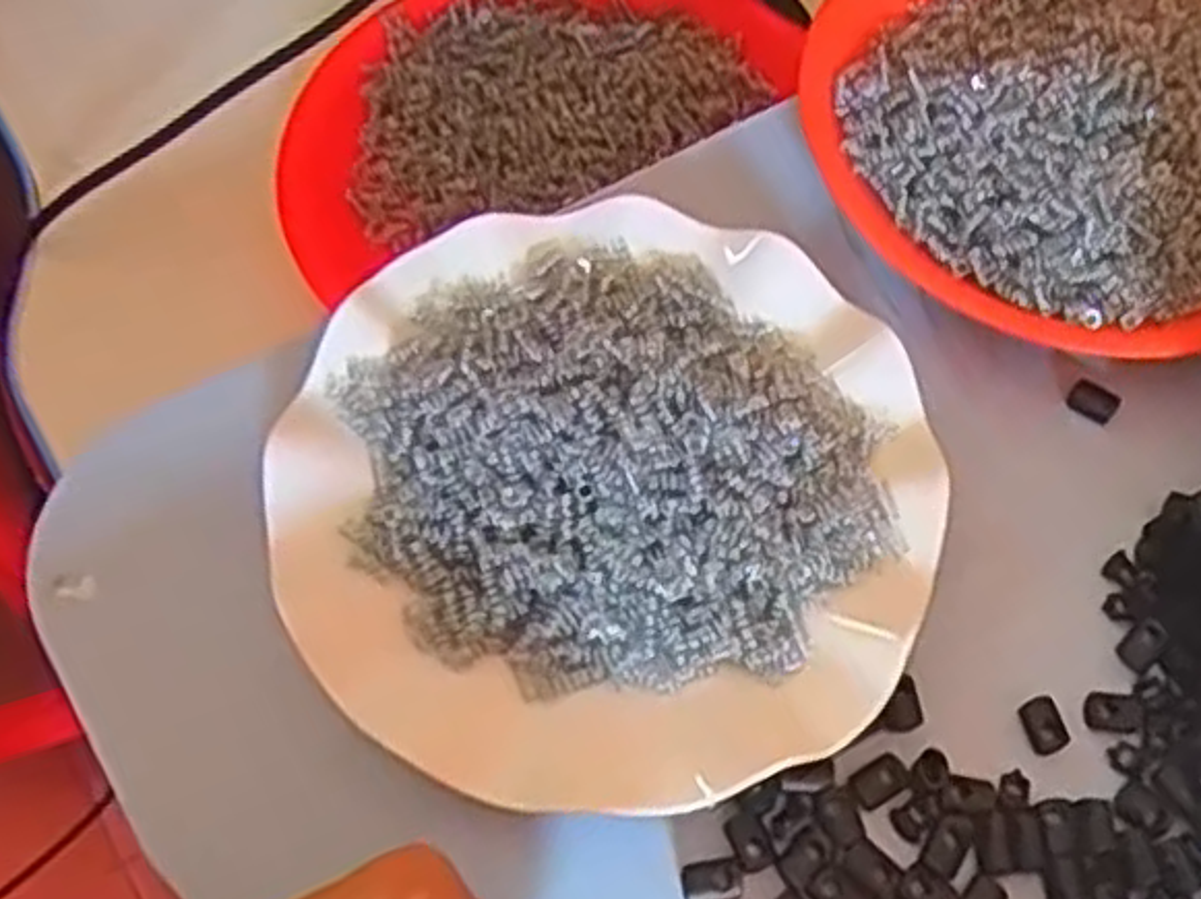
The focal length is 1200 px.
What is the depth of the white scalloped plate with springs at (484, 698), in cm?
34.3
